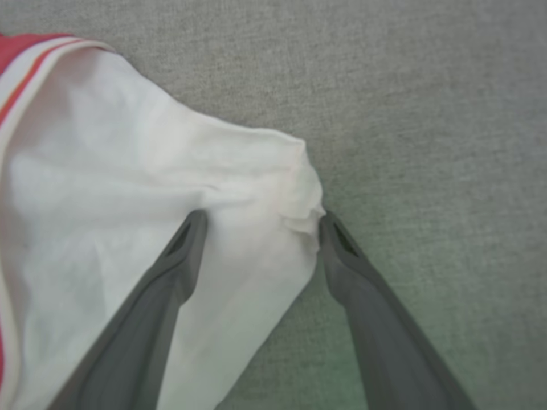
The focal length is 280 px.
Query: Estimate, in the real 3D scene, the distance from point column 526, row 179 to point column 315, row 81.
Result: about 8.5 cm
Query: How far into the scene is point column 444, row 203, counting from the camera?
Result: about 10.3 cm
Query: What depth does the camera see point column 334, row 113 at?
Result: about 10.7 cm
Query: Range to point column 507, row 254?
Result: about 10.0 cm
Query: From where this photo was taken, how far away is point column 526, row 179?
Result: about 10.3 cm
